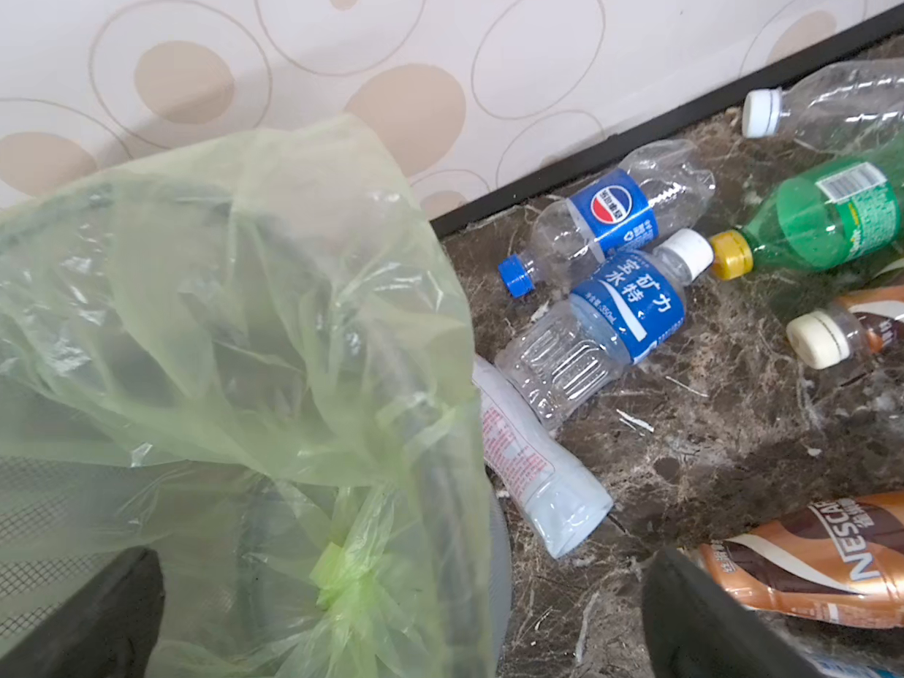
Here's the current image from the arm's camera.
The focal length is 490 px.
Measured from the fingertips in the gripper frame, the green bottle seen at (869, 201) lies 28.8 centimetres right, 0.3 centimetres up and 22.6 centimetres forward.
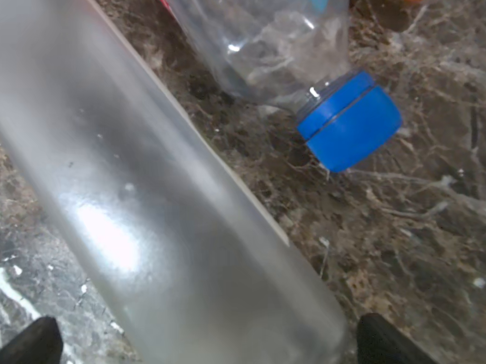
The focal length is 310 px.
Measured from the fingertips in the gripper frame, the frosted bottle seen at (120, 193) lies 2.6 centimetres left, 3.3 centimetres up and 2.1 centimetres forward.
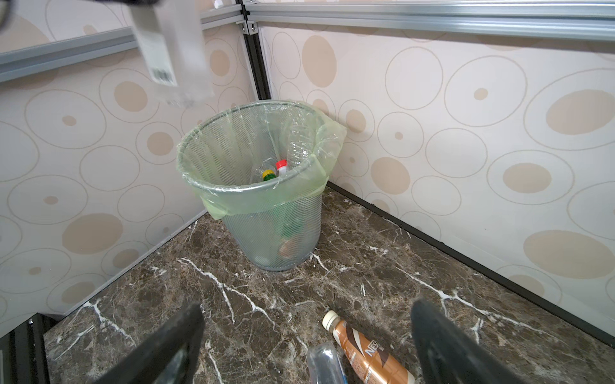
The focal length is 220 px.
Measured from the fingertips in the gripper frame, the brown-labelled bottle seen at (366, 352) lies 9.8 centimetres right, 28.8 centimetres down and 13.7 centimetres forward.
